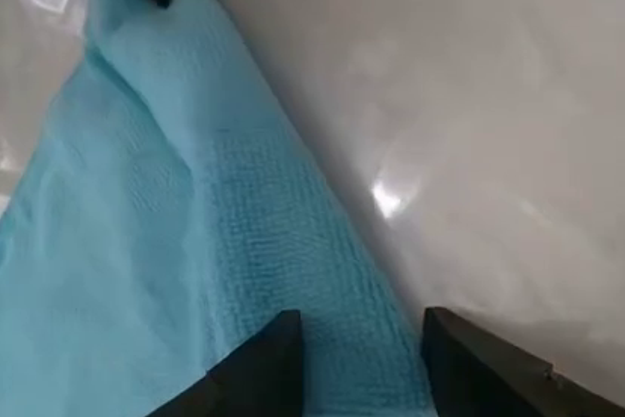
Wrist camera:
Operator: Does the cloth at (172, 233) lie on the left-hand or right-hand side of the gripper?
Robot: left
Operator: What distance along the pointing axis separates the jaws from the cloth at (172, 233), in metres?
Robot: 0.05
